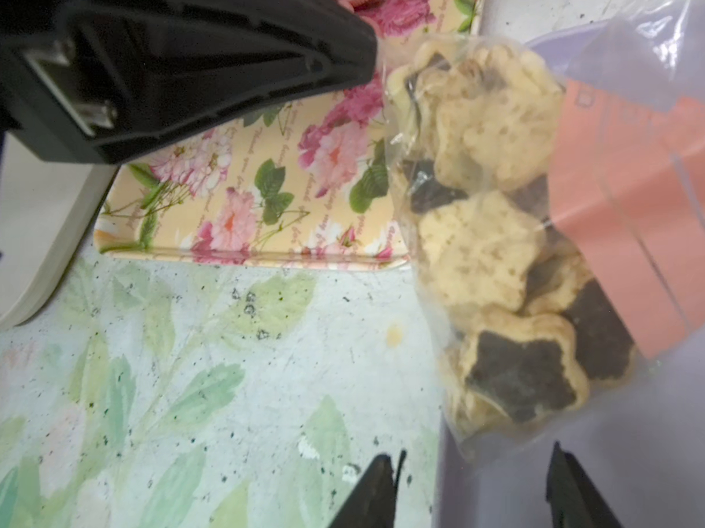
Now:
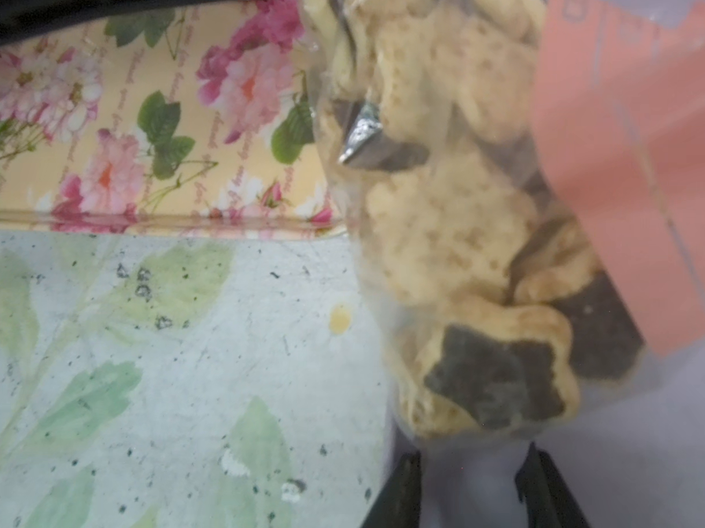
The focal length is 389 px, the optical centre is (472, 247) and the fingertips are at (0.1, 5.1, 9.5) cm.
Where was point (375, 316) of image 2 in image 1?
[423, 332]
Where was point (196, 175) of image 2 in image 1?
[294, 222]
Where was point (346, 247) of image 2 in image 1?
[401, 278]
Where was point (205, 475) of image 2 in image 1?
[286, 456]
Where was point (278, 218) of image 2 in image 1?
[351, 255]
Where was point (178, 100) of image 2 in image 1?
[284, 165]
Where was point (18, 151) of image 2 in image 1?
[171, 204]
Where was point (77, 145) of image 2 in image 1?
[211, 199]
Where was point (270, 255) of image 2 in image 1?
[344, 284]
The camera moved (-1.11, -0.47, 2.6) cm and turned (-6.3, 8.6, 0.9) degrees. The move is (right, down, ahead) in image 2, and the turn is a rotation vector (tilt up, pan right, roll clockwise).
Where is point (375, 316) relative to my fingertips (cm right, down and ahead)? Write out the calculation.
In image 1: (423, 332)
Lens distortion: small, but non-square pixels can throw off triangulation
Depth ≈ 10.9 cm
Right of the camera = (x − centre x) × depth ÷ focal length = (375 − 472) × 10.9 ÷ 389 = -2.7 cm
Down from the camera = (y − centre y) × depth ÷ focal length = (316 − 247) × 10.9 ÷ 389 = 1.9 cm
Offset = (right, down, depth) − fingertips = (-2.7, 1.9, 10.9) − (0.1, 5.1, 9.5) = (-2.8, -3.2, 1.4) cm
Would the fingertips close on that exact spot? no
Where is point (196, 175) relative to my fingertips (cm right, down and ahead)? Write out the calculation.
In image 1: (294, 222)
Lens distortion: small
With the camera's turn undone = (294, 222) rotated by (6.3, -8.6, -0.9) degrees = (214, 178)
Disparity in x = 214 − 196 = 18 px
Pixels from centre = 214 − 472 = -258 px
Depth = (focal length × move right − pixels from centre × move ahead) ÷ disparity = (389 × (-1.11) − (-258) × 2.6) ÷ 18 = (-431.79 − (-670.8)) ÷ 18 = 239.01 ÷ 18 = 13.3 cm
Right of the camera ≈ -9.4 cm
Down from the camera ≈ -2.3 cm
Offset = (right, down, depth) − fingertips = (-9.4, -2.3, 13.3) − (0.1, 5.1, 9.5) = (-9.5, -7.4, 3.8) cm
Would the fingertips close on that exact spot? no
